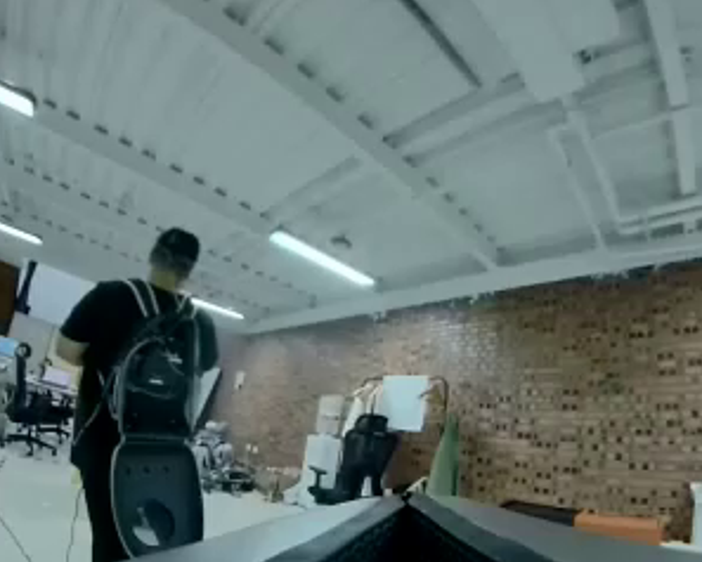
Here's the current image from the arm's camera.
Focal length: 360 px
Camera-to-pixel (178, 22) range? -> 1.66 metres.
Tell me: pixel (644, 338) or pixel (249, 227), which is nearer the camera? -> Pixel (644, 338).
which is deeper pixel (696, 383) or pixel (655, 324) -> Pixel (655, 324).
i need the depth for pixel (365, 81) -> 2.05 metres.
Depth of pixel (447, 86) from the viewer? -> 1.94 metres.
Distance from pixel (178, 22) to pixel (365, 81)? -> 1.08 metres.
